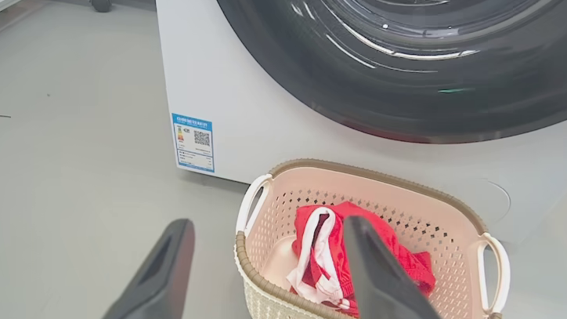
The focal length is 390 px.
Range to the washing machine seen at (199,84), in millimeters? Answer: ~525 millimeters
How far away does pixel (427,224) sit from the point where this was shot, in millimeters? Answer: ~507 millimeters
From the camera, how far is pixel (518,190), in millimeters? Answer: ~526 millimeters
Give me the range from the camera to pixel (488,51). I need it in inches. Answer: ~15.6 inches
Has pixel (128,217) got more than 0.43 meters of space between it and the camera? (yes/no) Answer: yes
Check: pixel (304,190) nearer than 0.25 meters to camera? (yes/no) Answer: no
